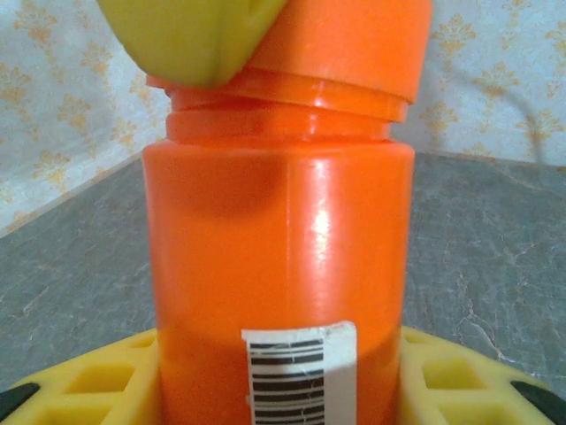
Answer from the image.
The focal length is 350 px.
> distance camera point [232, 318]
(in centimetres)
5.3 centimetres.
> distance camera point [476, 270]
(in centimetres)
33.7 centimetres.
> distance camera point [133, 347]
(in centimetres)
7.6 centimetres.
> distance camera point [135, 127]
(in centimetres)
64.8 centimetres.
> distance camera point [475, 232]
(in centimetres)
38.3 centimetres.
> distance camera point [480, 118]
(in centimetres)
54.5 centimetres.
